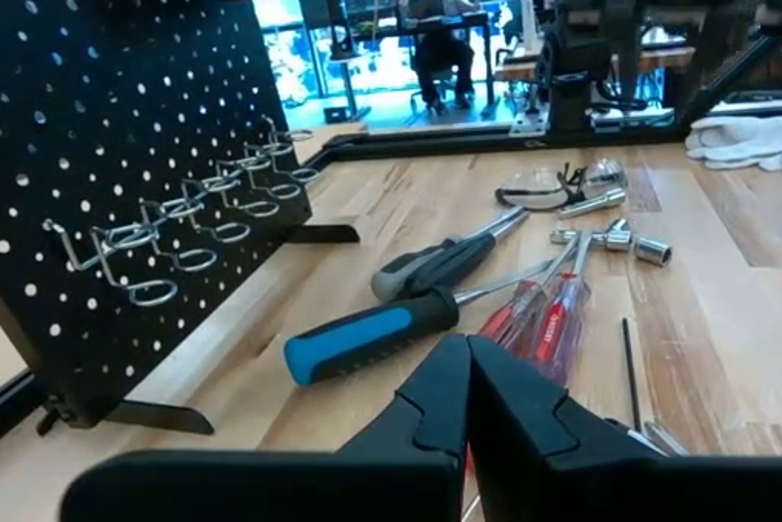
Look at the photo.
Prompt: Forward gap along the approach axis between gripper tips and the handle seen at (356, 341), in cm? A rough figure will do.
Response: Approx. 20 cm.

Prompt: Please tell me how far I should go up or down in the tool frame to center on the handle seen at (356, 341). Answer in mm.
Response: It's 100 mm down in the gripper's frame.

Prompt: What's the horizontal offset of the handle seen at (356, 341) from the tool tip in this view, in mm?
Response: About 53 mm left, I think.

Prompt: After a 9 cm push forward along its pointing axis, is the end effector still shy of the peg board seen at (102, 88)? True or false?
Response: True

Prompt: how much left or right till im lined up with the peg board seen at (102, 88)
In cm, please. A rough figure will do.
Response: From here, 20 cm left.

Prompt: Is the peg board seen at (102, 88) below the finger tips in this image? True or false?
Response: False.

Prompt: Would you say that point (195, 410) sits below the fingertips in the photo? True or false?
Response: True.

